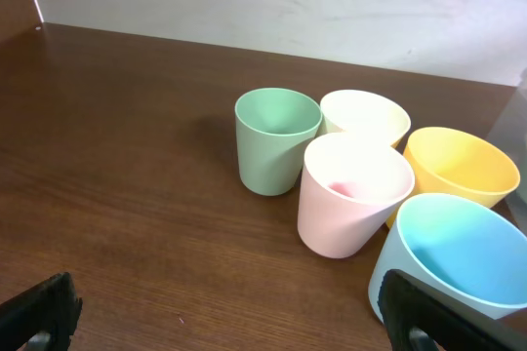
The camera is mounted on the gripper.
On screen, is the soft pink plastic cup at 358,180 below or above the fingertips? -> Above.
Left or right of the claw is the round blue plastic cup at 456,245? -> right
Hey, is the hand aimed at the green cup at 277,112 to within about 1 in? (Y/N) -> N.
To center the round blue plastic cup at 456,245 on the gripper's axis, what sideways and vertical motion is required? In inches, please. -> 6 right and 3 down
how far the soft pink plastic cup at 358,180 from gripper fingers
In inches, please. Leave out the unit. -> 8
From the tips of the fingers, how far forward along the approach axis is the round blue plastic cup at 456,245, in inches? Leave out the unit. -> 4
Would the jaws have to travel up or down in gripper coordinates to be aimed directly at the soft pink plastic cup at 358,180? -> down
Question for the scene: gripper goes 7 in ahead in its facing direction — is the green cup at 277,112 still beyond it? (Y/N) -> Y.
